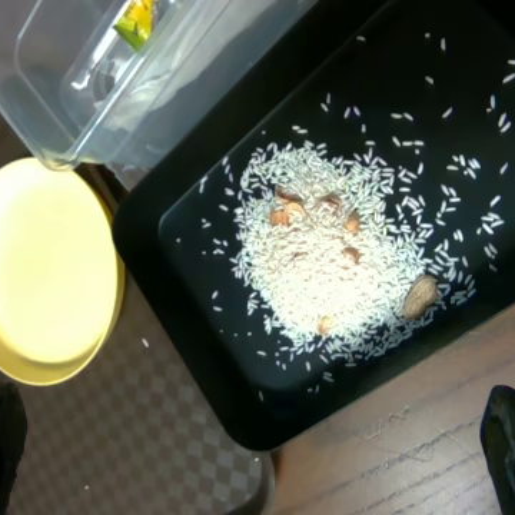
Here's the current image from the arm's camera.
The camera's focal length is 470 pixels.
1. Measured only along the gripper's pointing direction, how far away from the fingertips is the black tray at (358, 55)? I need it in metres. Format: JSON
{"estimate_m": 0.238}
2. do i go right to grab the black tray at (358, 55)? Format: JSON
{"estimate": true}
